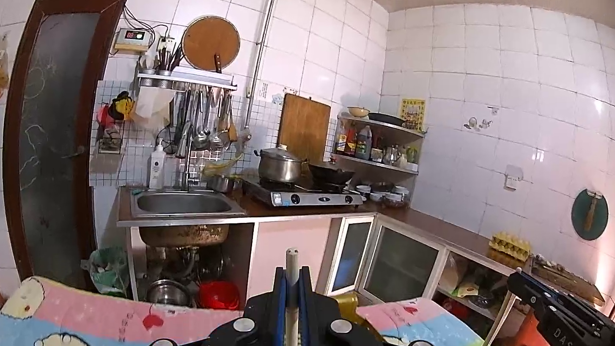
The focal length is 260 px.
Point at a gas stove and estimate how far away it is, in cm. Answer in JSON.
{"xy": [275, 194], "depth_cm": 131.4}
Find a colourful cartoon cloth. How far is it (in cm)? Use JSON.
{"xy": [405, 322], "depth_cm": 52.8}
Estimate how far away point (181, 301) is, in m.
1.206
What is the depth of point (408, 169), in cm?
198.5
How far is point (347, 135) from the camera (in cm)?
209.1
